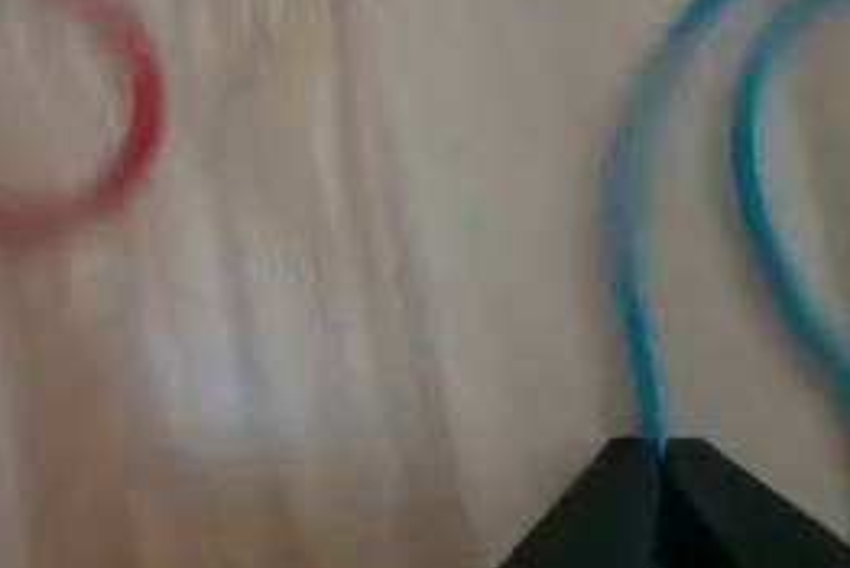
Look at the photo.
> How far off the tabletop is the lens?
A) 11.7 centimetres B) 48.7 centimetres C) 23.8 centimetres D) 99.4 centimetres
A) 11.7 centimetres
